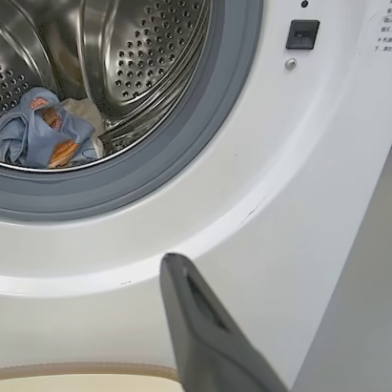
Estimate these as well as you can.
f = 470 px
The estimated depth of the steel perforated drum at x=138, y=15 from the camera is 593 mm.
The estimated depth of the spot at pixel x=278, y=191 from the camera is 412 mm.
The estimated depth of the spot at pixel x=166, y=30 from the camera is 599 mm.
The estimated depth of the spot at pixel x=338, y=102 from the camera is 379 mm.
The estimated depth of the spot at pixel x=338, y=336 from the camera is 735 mm.
